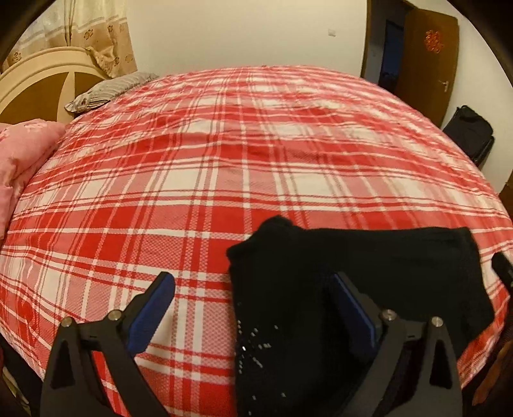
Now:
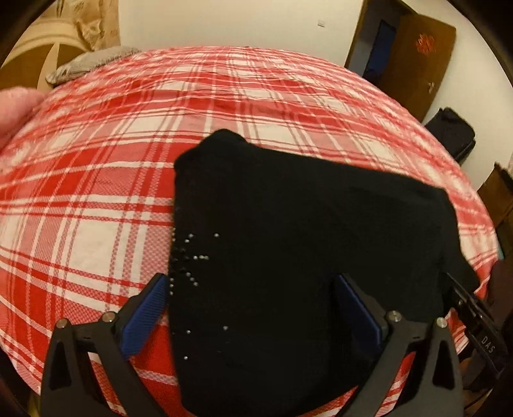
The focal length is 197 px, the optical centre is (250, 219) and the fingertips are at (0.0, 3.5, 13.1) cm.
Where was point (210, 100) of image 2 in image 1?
[242, 146]
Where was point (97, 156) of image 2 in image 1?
[136, 218]
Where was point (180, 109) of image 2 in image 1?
[214, 160]
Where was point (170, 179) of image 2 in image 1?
[219, 253]
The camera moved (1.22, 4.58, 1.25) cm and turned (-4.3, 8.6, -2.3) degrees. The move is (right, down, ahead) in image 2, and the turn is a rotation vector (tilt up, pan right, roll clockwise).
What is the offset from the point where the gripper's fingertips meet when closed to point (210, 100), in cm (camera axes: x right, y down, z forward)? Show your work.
Same point in image 1: (242, 146)
Lens distortion: too large to triangulate
Depth ≈ 24.4 cm
Right of the camera ≈ -5.8 cm
Down from the camera ≈ -17.3 cm
Offset = (right, down, depth) - fingertips = (-5.8, -17.3, 24.4) - (0.0, 3.5, 13.1) = (-5.8, -20.8, 11.3) cm
Is that point where the fingertips would close? no
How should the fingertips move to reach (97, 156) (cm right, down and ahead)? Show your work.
Same point in image 1: (136, 218)
Lens distortion: too large to triangulate
Depth ≈ 15.1 cm
Right of the camera ≈ -16.0 cm
Down from the camera ≈ -6.5 cm
Offset = (right, down, depth) - fingertips = (-16.0, -6.5, 15.1) - (0.0, 3.5, 13.1) = (-16.0, -10.0, 2.0) cm
Is that point where the fingertips would close? no
